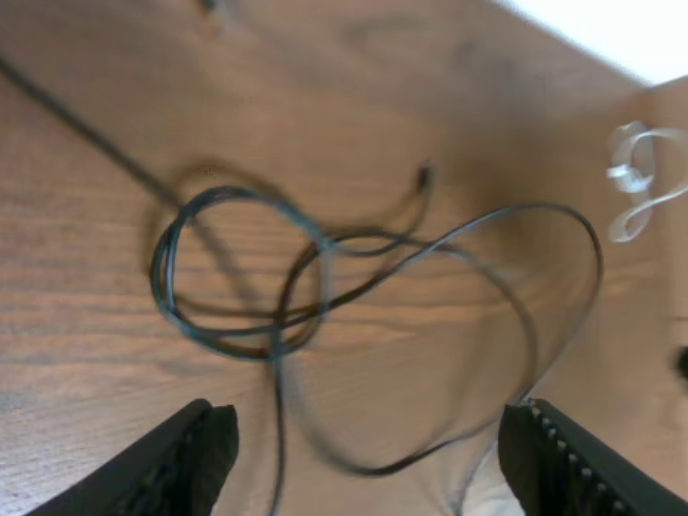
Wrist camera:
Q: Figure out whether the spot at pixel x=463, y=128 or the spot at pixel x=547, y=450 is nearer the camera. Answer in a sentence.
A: From the camera's viewpoint, the closer of the spot at pixel x=547, y=450 and the spot at pixel x=463, y=128 is the spot at pixel x=547, y=450.
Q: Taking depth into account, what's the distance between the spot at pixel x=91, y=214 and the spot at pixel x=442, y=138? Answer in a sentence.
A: A string stretched from the spot at pixel x=91, y=214 to the spot at pixel x=442, y=138 would measure 30.8 cm.
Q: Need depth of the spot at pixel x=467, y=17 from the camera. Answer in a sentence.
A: From the look of it, the spot at pixel x=467, y=17 is 49.1 cm from the camera.
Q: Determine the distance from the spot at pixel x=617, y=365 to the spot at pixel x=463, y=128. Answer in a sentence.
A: The spot at pixel x=617, y=365 and the spot at pixel x=463, y=128 sit about 42.5 cm from each other.
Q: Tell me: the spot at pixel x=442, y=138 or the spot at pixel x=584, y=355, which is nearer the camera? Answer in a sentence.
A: Between the spot at pixel x=442, y=138 and the spot at pixel x=584, y=355, the one closer to the camera is the spot at pixel x=442, y=138.
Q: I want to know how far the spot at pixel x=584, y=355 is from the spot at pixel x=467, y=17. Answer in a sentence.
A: The straight-line distance between the spot at pixel x=584, y=355 and the spot at pixel x=467, y=17 is 42.5 cm.
